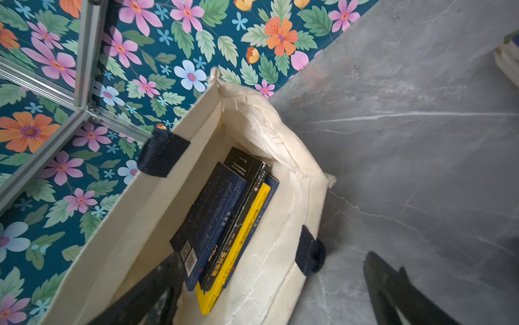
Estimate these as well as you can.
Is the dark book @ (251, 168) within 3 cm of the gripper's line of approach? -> No
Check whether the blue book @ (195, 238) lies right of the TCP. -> No
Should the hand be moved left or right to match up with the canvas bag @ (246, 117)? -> left
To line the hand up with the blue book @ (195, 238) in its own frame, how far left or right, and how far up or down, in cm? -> left 12.8, down 17.0
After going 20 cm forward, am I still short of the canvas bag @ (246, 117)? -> No
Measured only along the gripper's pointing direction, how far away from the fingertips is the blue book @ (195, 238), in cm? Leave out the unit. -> 16.2
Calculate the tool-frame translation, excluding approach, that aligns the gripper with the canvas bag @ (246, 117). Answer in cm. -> left 2.5, up 3.6
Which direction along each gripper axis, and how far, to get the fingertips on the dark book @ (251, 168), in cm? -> left 2.8, down 5.7, forward 19.4
